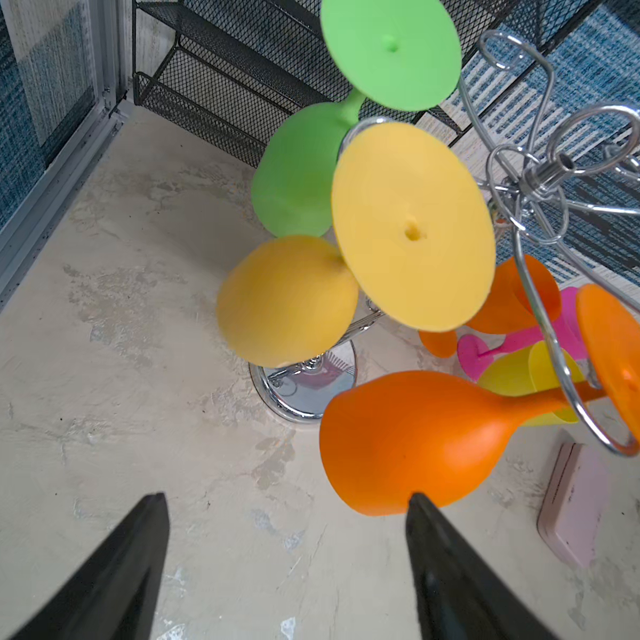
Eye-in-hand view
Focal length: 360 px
Query: How long is the pink case at <579, 481> please in cm? Just the number.
Result: 16.3
Query: Before the grasp: does the pink case at <579, 481> fit within a 21 cm grip aperture? Reply YES or NO.
Result: YES
Query: Checking: how far is the pink case at <579, 481> from my camera right now in cm? Just the number.
Result: 53.1
